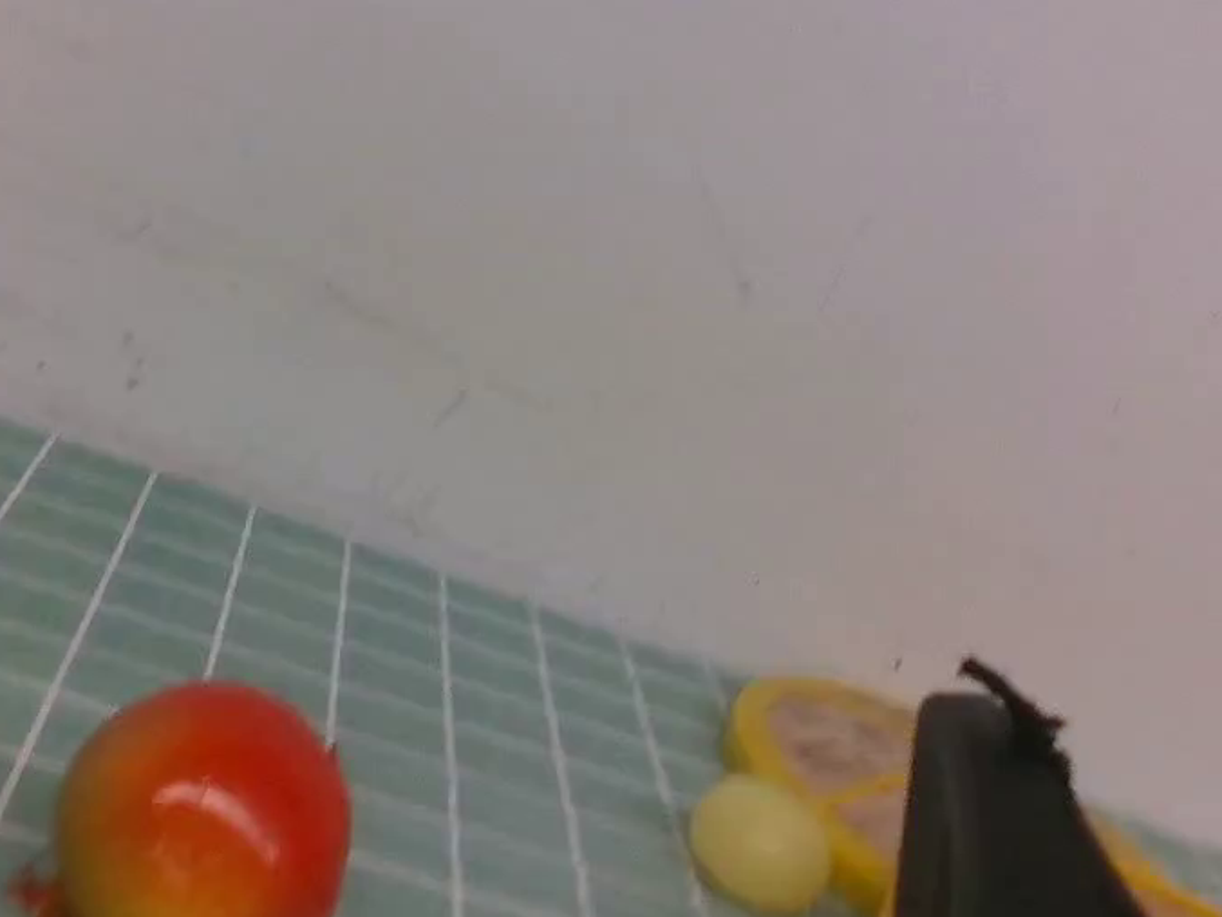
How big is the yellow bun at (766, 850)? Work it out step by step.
Actual size ≈ 5.3 cm
Edge pixels: (690, 813), (829, 882)
Size in pixels = √((829 − 690)² + (882 − 813)²) = 155 px
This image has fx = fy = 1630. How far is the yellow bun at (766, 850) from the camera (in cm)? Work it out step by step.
Distance = focal length × actual size / size in pixels = 1630 × 5.3 / 155 = 55.7 cm
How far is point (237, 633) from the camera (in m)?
0.594
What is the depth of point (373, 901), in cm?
48.2
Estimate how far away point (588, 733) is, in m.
0.641
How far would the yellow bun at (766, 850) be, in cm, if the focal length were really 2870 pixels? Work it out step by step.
Distance = focal length × actual size / size in pixels = 2870 × 5.3 / 155 = 98.1 cm
